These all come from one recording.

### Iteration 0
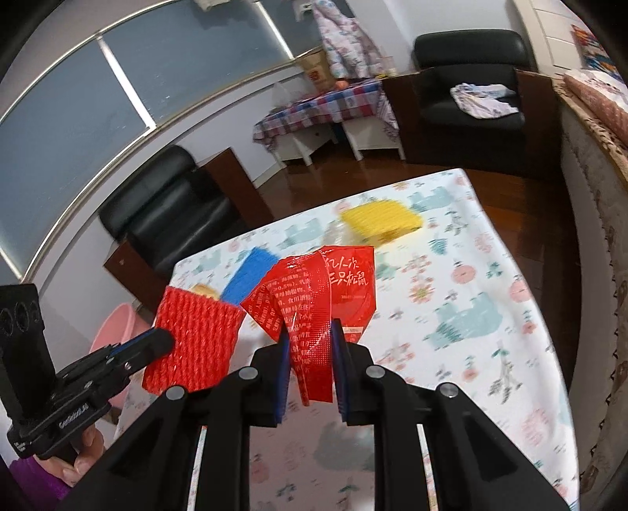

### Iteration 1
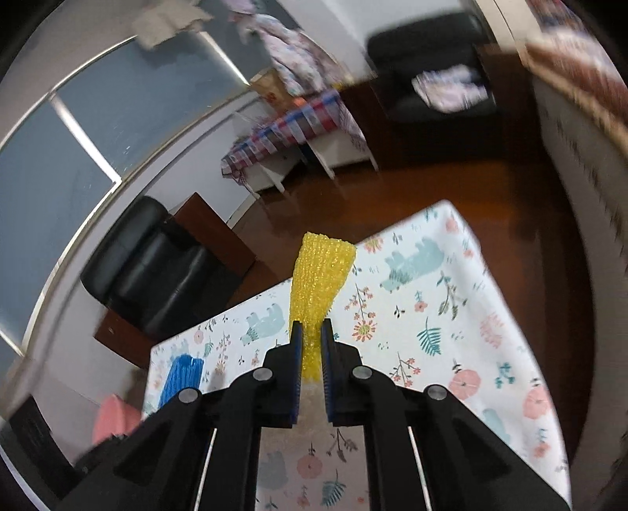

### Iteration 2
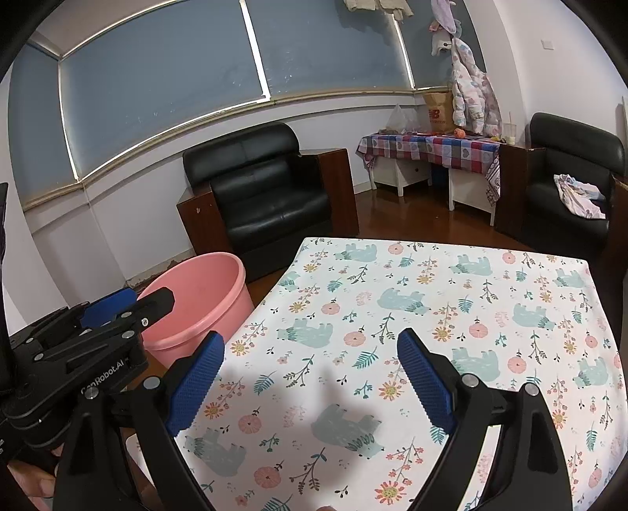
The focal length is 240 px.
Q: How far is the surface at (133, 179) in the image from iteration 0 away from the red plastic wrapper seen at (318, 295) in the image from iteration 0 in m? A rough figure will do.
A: 1.80 metres.
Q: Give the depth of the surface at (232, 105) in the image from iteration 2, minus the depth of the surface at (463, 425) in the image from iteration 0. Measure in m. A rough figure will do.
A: 1.36 metres.
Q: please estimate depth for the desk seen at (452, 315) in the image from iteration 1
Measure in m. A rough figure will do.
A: 0.16 metres.
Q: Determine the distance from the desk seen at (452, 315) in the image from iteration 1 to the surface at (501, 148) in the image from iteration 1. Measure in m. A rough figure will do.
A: 1.09 metres.
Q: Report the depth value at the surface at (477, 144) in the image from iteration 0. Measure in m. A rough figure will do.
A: 0.85 metres.
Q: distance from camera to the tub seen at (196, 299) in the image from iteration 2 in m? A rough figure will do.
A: 0.45 metres.
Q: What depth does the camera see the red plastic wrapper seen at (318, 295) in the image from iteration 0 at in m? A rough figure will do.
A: 0.12 metres.
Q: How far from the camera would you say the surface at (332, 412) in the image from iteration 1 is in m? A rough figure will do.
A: 0.06 metres.
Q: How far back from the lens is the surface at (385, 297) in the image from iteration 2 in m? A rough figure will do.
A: 0.29 metres.
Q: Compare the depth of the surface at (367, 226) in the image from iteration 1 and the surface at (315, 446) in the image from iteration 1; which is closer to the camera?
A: The surface at (315, 446) in the image from iteration 1.
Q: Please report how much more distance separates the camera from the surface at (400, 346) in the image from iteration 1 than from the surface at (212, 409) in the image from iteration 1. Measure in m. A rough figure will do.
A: 0.11 metres.
